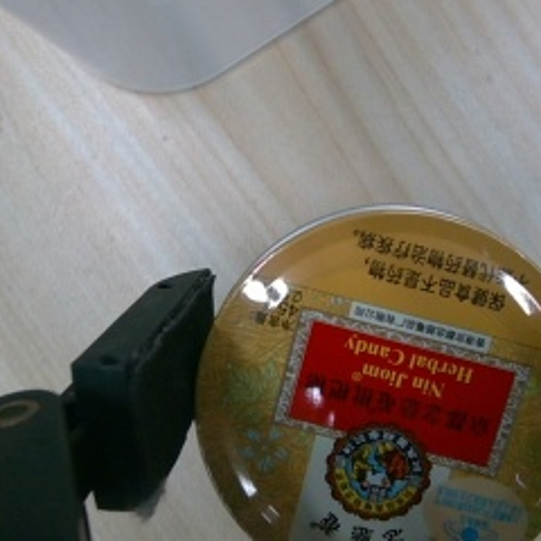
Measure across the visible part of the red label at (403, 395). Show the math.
True size ≈ 3.1 cm
Opposite edges: (299, 368), (500, 420)
Apparent size = √((500 − 299)² + (420 − 368)²) = 208 px
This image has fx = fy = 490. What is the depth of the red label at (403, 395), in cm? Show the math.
Depth = focal length × true size / apparent size = 490 × 3.1 / 208 = 7.3 cm
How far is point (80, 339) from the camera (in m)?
0.127
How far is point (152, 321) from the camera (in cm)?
7.3
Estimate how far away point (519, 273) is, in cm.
7.4
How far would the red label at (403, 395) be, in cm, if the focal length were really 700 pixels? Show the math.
Depth = focal length × true size / apparent size = 700 × 3.1 / 208 = 10.4 cm
